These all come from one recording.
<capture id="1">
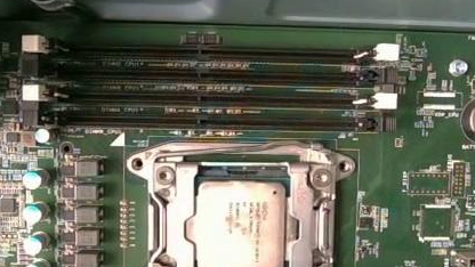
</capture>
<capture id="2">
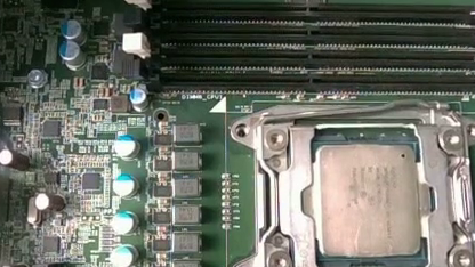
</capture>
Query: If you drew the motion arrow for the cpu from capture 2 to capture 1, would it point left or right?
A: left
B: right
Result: A: left
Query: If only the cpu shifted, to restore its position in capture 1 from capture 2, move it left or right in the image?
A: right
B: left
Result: B: left
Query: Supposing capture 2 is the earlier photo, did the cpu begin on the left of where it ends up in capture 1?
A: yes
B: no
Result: B: no
